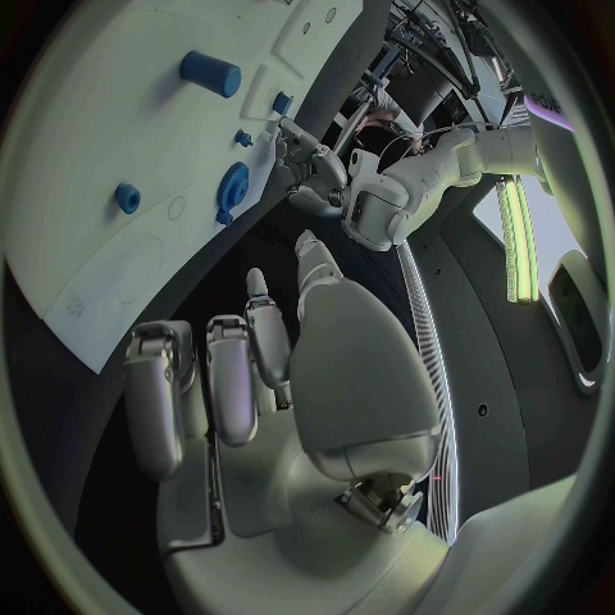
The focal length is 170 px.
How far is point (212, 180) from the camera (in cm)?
16.2
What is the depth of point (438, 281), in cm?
149.2
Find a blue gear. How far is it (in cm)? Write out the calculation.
Location: (233, 186)
Edges: (216, 221), (245, 164)
Size in the image = √((245 - 216)² + (221 - 164)²) = 64 px
Physical size ≈ 7.8 cm
Distance = focal length · physical size / size in the image = 170 · 7.8 / 64 = 20.7 cm
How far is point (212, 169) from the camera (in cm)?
15.0
